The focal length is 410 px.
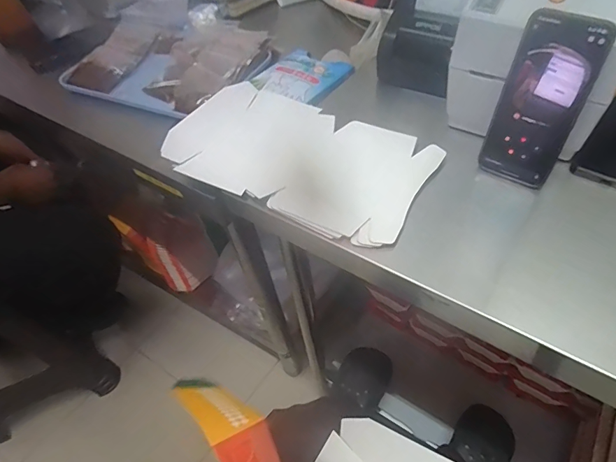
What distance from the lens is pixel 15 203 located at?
2.688 feet

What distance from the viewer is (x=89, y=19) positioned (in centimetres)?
95.2

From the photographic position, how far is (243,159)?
0.54m

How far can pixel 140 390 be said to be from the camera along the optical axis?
1198 mm

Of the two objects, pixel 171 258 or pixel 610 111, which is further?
pixel 171 258

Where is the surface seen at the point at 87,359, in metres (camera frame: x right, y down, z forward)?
(-0.594, 0.351, 1.143)

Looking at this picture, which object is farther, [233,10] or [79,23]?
[79,23]

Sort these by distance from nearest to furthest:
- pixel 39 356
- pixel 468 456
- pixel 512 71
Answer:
pixel 512 71 → pixel 468 456 → pixel 39 356

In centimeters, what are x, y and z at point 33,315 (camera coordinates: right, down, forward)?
(-62.9, 19.8, 99.0)

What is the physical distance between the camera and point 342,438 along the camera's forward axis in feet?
1.54

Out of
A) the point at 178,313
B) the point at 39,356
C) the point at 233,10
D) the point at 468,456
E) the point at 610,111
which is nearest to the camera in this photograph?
the point at 610,111

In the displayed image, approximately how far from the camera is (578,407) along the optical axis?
0.78m

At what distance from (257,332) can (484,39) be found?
33.47 inches

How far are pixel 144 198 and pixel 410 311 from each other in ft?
2.33

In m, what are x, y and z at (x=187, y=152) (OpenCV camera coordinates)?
(-0.152, -0.099, 0.542)

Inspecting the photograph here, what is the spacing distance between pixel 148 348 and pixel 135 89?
81.5 cm

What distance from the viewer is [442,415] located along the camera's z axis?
0.97m

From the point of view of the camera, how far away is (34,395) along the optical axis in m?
1.10

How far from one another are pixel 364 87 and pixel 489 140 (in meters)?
0.25

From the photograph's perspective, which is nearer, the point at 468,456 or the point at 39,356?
the point at 468,456

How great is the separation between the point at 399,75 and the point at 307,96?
13.8cm

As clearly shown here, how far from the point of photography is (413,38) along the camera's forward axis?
562 millimetres

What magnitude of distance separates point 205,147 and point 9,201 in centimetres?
49.7
